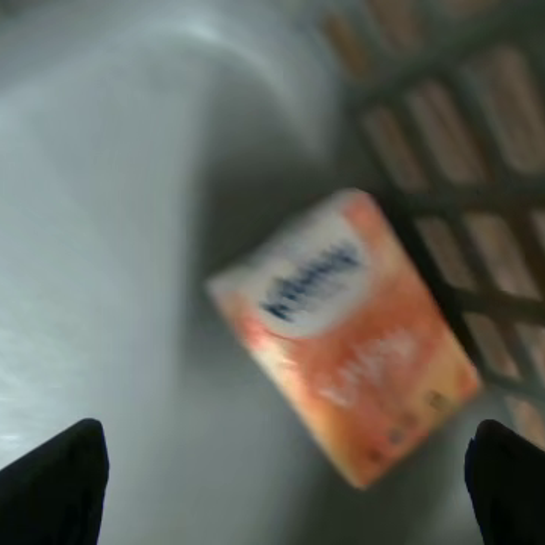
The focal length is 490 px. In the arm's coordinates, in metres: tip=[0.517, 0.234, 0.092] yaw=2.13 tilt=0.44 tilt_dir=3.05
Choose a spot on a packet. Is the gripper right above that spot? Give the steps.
Packet: at (324, 302)
Going straight down, the gripper lands at: (227, 359)
Gap right in the image ≈ 0.026 m
Gap up in the image ≈ 0.020 m
Image right, in the arm's axes = (cos(yaw), sin(yaw)) = (cos(2.13), sin(2.13)) = (-0.531, 0.848)
Image up, in the arm's axes = (-sin(yaw), cos(yaw)) = (-0.848, -0.531)
Move = gap right · image right + gap up · image up = 0.026 · (-0.531, 0.848) + 0.020 · (-0.848, -0.531) = (-0.031, 0.011) m
Target = tip + move = (0.517, 0.234) + (-0.031, 0.011) = (0.486, 0.245) m
Length of the move = √((-0.031)² + 0.011²) = 0.033 m
Lined up (within 0.02 m)? 0.033 ≥ 0.02, so no
